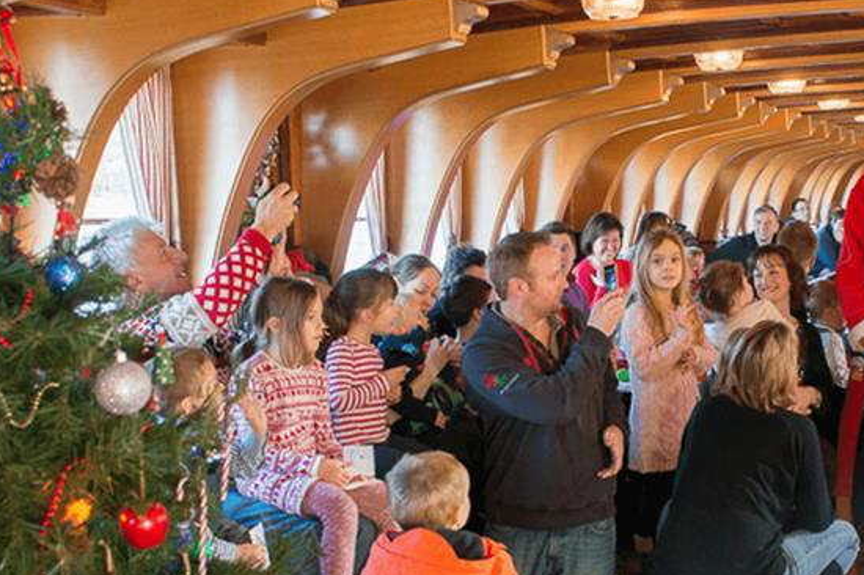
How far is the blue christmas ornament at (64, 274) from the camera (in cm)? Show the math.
Edges: (64, 254), (64, 293)
True size: about 5.9 cm
Size in pixels = 293 - 254 = 39 px
Focal length: about 1360 px
Distance from the camera = focal length * true size / size in pixels = 1360 * 5.9 / 39 = 205.7 cm
